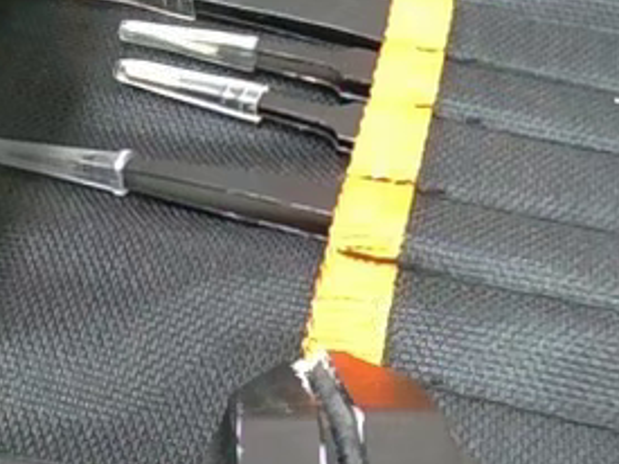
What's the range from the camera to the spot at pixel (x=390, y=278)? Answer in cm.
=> 11.5 centimetres.
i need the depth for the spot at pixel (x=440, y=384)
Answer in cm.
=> 10.5 centimetres.
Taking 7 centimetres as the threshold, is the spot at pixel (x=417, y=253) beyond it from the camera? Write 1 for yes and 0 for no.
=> 1
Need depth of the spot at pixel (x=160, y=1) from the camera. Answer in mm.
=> 149 millimetres.
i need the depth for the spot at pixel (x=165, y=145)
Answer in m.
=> 0.133 metres.
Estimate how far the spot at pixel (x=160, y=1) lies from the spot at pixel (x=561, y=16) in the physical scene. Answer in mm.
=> 64 millimetres.
